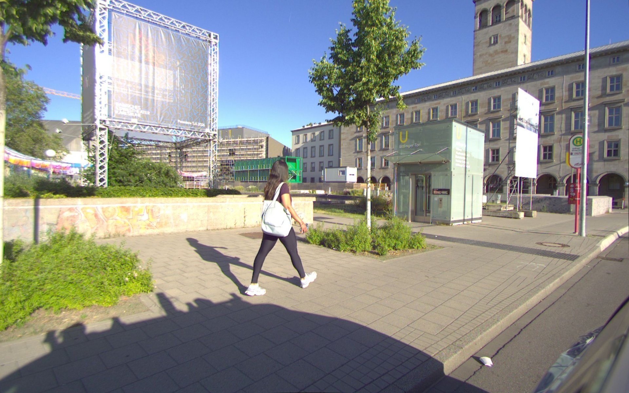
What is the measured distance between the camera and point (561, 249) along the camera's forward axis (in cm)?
808

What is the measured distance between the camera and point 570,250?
7.99 m

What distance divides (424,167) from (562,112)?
151 ft

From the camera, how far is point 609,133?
42783 mm

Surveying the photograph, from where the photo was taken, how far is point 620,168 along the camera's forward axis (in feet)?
138

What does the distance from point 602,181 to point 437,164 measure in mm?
44622

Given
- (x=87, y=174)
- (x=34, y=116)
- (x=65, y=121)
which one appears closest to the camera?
(x=65, y=121)

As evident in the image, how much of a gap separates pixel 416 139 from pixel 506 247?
24.3ft

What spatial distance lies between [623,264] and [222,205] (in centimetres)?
993

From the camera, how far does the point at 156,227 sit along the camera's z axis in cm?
852

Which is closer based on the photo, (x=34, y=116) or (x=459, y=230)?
(x=459, y=230)

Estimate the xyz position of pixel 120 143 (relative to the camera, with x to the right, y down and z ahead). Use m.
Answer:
(-9.24, -2.31, 15.86)

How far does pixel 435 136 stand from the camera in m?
13.8

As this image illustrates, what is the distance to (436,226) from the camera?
40.0 feet

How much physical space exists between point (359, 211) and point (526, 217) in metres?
9.09

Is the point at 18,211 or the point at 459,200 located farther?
the point at 459,200

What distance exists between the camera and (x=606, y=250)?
8.95 m

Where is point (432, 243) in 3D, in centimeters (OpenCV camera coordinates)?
(327, 129, 867)

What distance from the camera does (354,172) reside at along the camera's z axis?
63947mm

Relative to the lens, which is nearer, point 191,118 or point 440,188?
point 440,188

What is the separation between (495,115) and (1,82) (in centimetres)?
6060

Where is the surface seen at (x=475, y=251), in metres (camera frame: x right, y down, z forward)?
(3.84, 1.32, 7.58)

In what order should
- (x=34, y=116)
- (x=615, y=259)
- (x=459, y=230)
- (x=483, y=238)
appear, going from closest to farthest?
1. (x=615, y=259)
2. (x=483, y=238)
3. (x=459, y=230)
4. (x=34, y=116)
